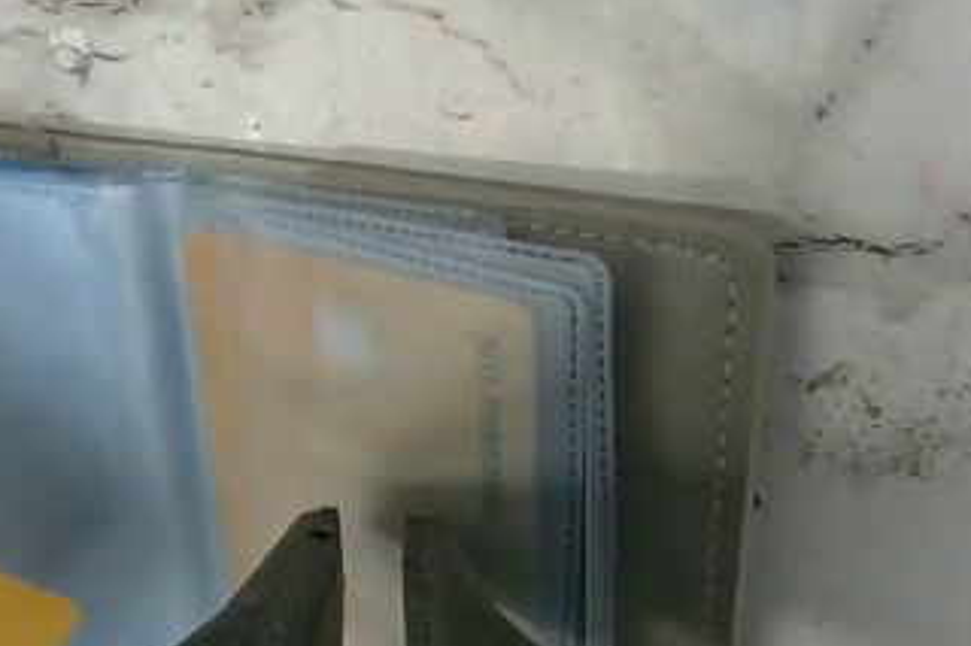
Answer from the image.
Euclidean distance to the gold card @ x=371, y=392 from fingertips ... 2 cm.
